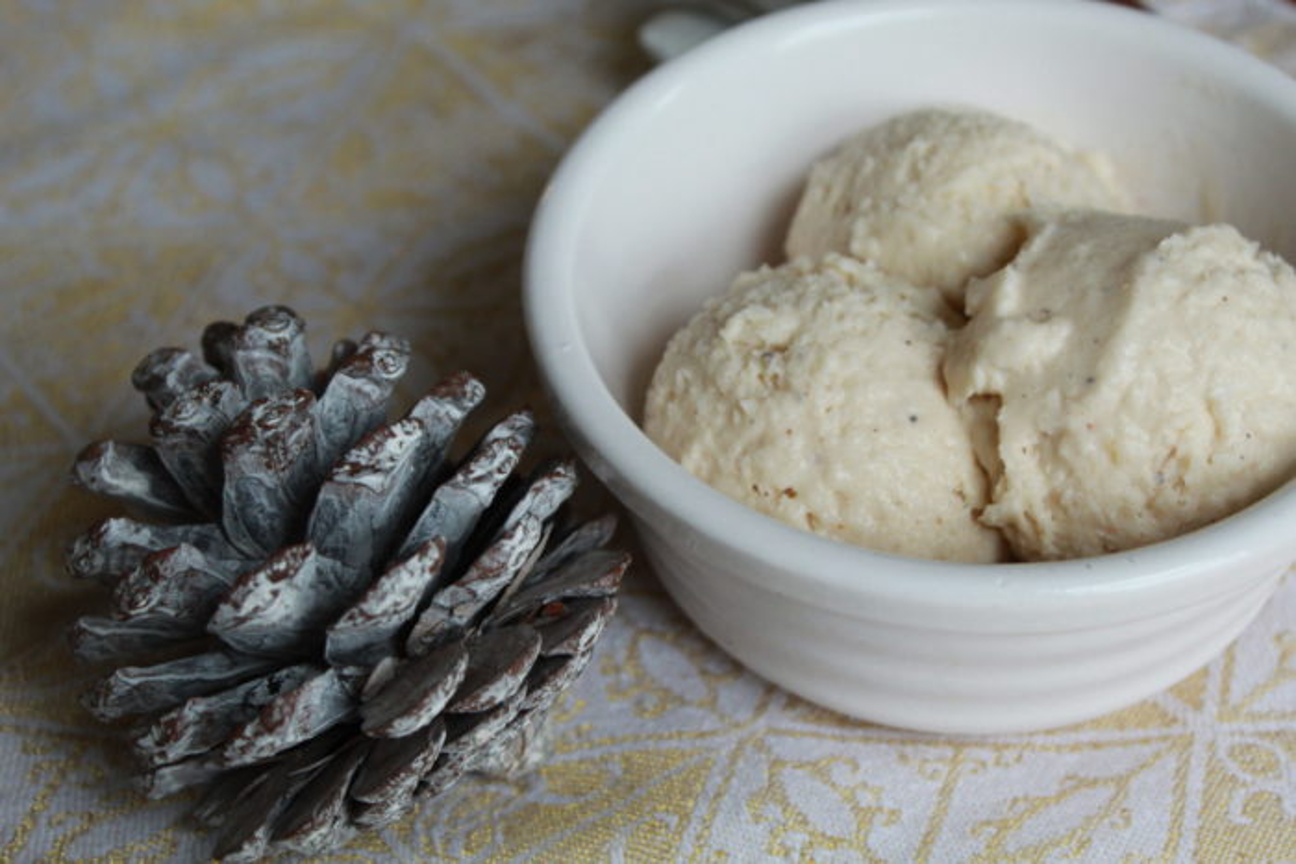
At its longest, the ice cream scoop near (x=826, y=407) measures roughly 0.050 m.
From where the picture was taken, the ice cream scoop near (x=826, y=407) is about 0.267 m away.
